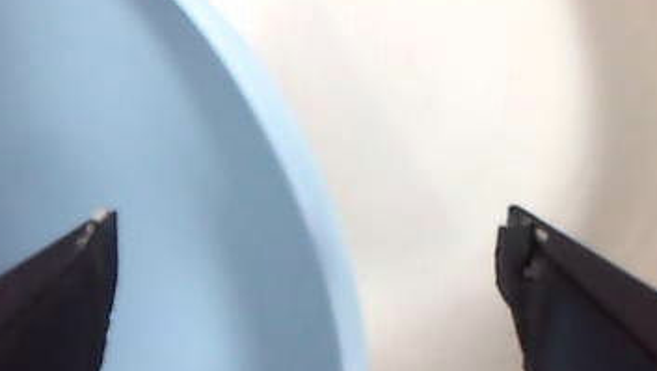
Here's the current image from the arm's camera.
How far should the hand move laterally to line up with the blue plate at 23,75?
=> Probably 0.077 meters left.
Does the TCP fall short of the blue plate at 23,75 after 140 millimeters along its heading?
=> No.
